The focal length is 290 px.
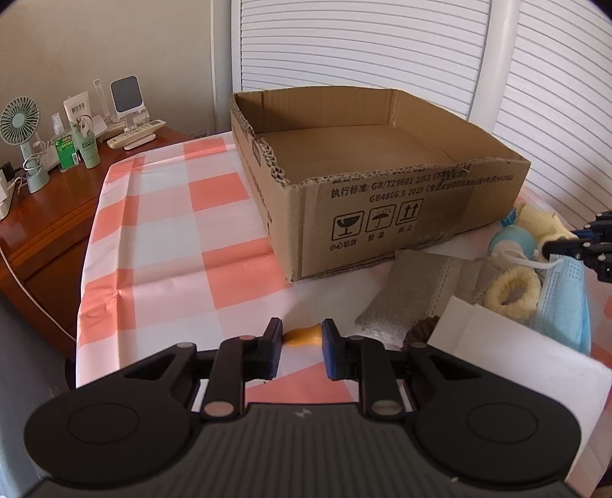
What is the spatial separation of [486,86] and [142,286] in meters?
0.56

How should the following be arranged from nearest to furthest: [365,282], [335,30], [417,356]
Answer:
[417,356]
[365,282]
[335,30]

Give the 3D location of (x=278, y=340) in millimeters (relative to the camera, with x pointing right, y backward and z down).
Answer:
(-10, -122, 36)

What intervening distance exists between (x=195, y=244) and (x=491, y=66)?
0.52 meters

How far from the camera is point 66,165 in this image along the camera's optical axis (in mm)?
429

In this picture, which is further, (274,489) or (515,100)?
(515,100)

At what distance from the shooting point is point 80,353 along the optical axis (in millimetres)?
145

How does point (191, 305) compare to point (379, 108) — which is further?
point (379, 108)

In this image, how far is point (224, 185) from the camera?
0.921ft

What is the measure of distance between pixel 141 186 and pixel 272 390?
0.848ft

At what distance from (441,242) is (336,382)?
0.15 metres

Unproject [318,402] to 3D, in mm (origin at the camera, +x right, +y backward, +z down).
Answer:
(9, -141, 78)

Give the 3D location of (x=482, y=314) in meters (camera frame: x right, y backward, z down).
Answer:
(0.087, -0.117, 0.027)

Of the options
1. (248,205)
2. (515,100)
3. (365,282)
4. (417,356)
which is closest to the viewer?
(417,356)

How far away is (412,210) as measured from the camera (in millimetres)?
183

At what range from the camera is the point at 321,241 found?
0.17 m

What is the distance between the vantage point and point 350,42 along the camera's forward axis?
0.51 metres

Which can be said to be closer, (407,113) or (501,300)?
(501,300)

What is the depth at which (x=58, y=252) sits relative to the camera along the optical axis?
0.34 metres

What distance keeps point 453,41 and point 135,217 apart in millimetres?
591

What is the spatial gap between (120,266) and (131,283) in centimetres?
2.2

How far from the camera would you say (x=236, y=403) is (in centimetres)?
6.2

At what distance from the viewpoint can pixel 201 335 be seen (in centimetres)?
16.3
